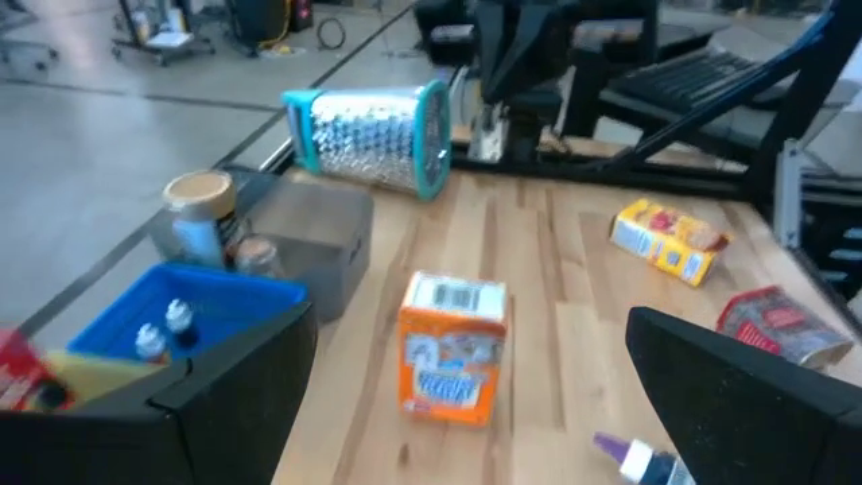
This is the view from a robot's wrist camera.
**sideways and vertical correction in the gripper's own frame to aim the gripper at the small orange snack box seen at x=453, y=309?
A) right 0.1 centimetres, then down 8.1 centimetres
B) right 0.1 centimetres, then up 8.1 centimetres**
A

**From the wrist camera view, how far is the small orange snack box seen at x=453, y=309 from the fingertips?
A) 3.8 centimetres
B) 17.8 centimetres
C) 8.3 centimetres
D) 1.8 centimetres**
B

